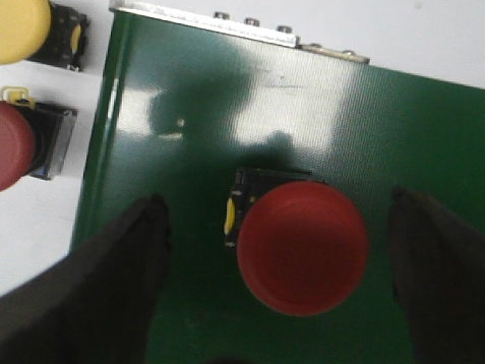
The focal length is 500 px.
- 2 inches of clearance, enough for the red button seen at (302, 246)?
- yes
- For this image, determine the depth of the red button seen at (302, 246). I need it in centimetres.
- approximately 14.7 centimetres
